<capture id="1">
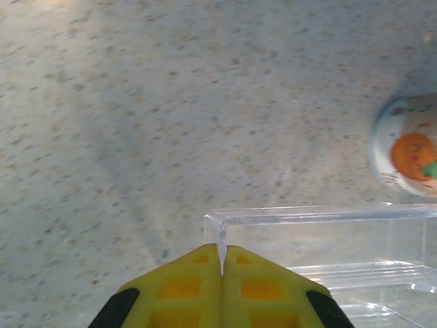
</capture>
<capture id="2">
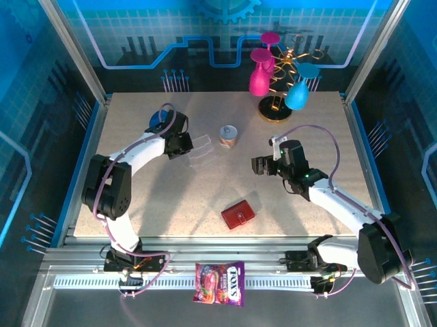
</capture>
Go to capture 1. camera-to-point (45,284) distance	142 mm
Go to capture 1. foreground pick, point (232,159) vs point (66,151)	Point (66,151)
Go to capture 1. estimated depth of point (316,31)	178 mm
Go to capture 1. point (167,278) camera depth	69 mm
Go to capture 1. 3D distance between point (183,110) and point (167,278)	107 mm
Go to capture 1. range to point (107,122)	145 mm
